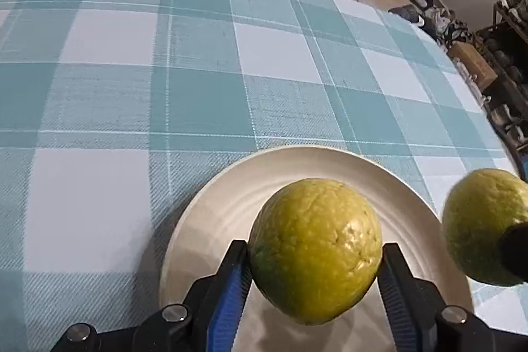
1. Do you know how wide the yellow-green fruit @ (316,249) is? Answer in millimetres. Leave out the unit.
49
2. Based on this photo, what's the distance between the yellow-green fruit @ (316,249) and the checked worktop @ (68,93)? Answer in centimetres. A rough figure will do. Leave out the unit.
20
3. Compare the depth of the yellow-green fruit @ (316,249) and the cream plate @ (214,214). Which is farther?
cream plate
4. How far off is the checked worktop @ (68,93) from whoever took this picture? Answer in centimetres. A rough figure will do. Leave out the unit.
18
